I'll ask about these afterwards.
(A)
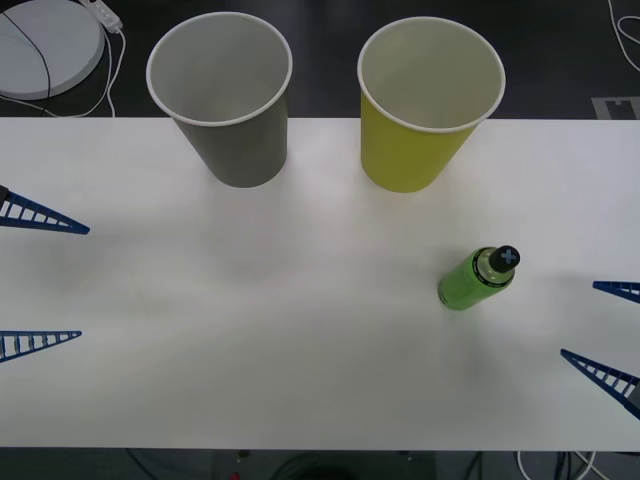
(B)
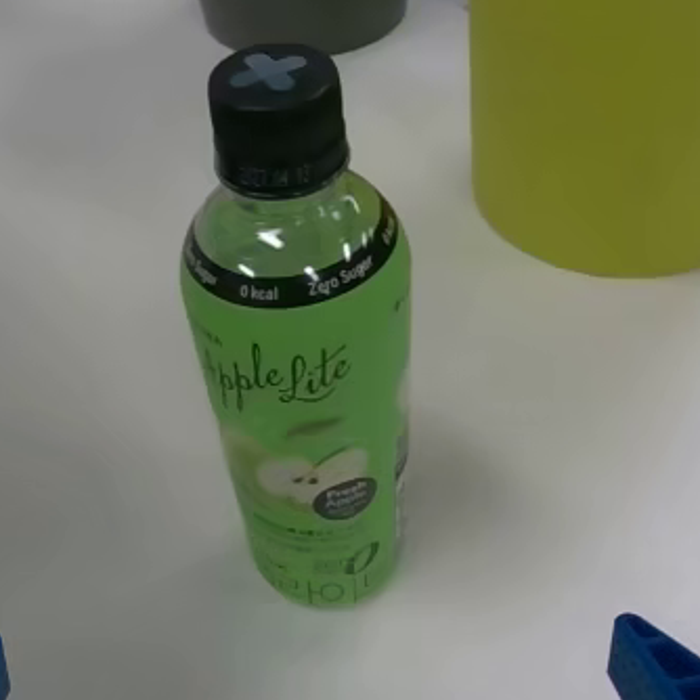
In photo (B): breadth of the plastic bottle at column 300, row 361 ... 6cm
